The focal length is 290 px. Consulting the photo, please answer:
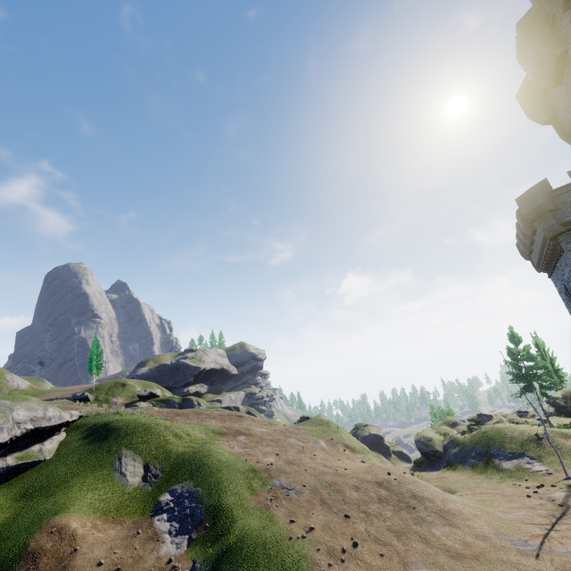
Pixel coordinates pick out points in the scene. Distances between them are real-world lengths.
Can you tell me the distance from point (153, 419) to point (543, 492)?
31597 millimetres

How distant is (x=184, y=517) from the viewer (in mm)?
17969

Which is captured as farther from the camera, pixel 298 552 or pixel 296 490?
pixel 296 490

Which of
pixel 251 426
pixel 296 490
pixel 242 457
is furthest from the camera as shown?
pixel 251 426

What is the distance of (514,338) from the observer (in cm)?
3853

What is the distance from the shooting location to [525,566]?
1162cm

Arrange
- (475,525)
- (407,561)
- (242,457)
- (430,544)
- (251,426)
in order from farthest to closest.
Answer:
(251,426) → (242,457) → (475,525) → (430,544) → (407,561)

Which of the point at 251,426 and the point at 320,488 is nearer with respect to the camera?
the point at 320,488

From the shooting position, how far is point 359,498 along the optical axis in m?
17.2

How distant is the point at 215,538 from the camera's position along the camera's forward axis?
621 inches

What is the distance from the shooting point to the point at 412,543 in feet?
45.3

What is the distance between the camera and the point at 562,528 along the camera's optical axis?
13.9 metres

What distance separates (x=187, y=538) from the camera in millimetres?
16453

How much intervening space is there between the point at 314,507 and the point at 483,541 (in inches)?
333

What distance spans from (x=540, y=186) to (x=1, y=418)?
42.2 meters

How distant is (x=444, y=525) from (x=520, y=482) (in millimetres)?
11235

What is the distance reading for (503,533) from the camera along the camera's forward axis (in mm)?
14016

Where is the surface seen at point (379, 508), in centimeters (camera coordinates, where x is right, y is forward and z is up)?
(535, 1623, -1271)

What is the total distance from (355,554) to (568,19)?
2055 centimetres

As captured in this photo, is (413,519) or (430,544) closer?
(430,544)

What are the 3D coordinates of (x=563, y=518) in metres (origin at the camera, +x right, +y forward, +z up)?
(14.48, 14.88, -12.16)

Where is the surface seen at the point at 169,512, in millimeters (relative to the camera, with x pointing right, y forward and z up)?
(-7531, 18609, -14800)

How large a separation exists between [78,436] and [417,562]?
29331 mm
